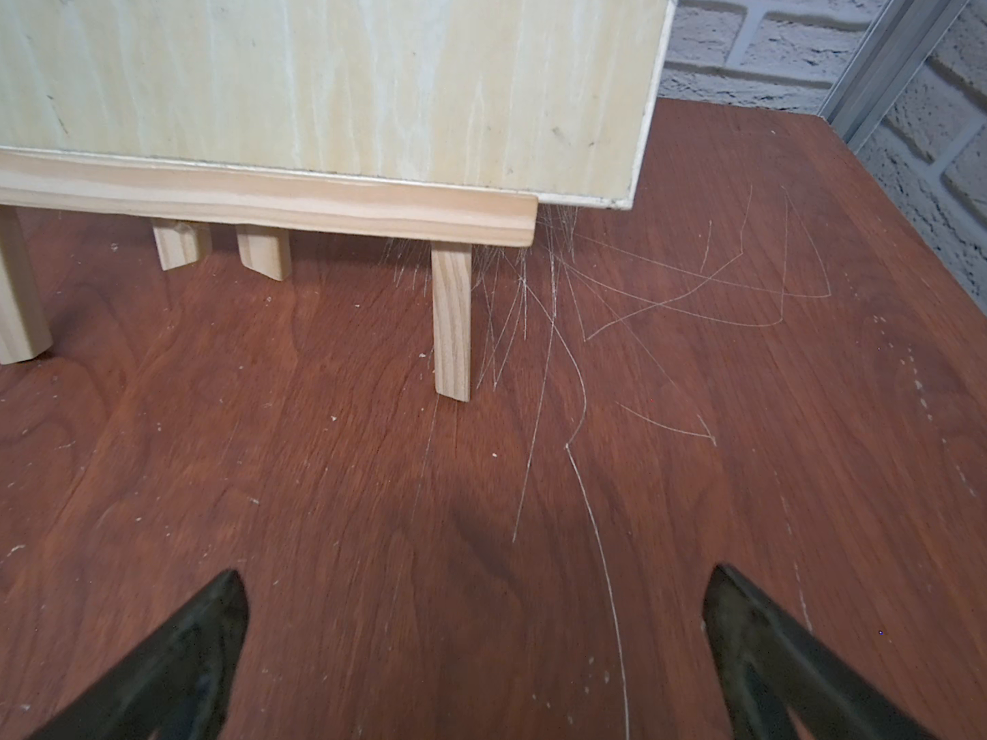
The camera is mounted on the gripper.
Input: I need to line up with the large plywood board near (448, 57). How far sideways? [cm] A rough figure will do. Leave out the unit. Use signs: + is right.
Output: -1
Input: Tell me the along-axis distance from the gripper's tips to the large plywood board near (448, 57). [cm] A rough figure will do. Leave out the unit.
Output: 8
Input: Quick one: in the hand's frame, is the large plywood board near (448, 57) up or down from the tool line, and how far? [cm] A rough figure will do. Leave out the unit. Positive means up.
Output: 10
